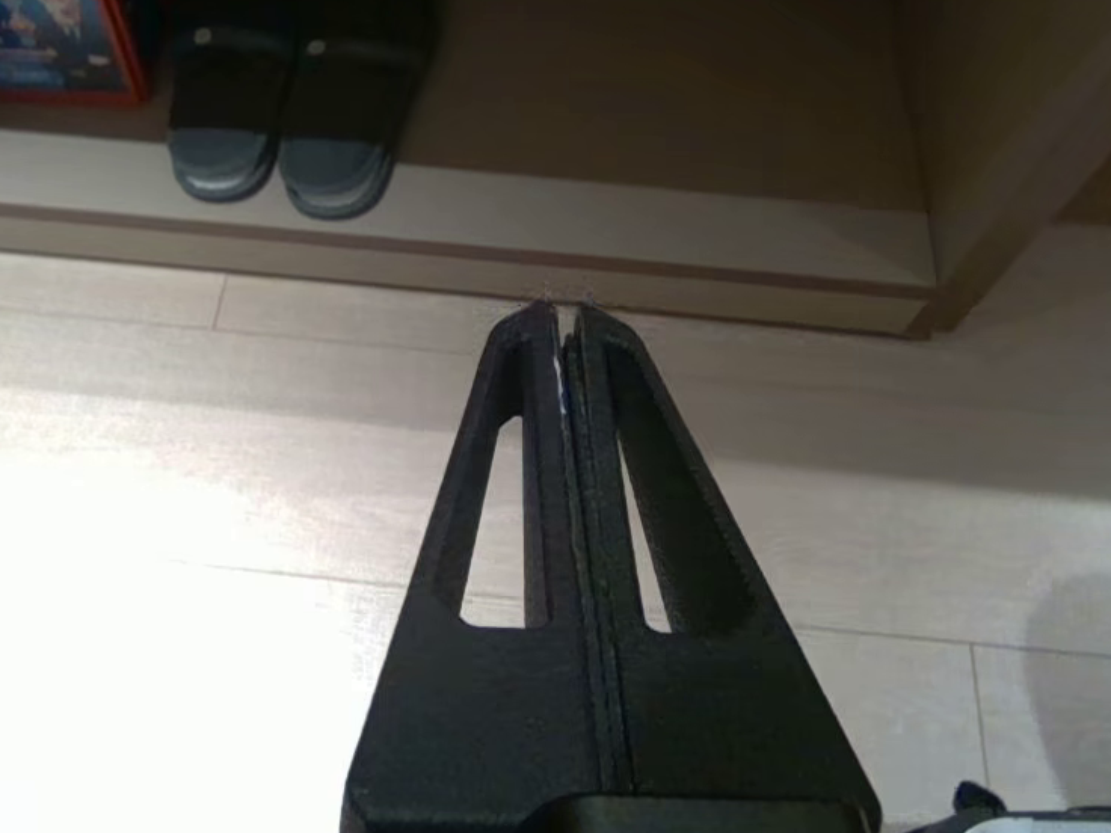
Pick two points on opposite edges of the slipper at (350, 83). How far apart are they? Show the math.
Physical size ≈ 9.7 cm
Endpoints: (298, 69), (413, 100)
Size in the image = √((413 − 298)² + (100 − 69)²) = 119 px
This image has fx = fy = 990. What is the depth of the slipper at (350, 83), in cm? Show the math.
Distance = focal length × physical size / size in the image = 990 × 9.7 / 119 = 80.7 cm
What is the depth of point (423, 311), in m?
0.821
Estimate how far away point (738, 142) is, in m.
0.806
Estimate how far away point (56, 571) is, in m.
0.715
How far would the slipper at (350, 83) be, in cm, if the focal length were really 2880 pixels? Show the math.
Distance = focal length × physical size / size in the image = 2880 × 9.7 / 119 = 234.8 cm
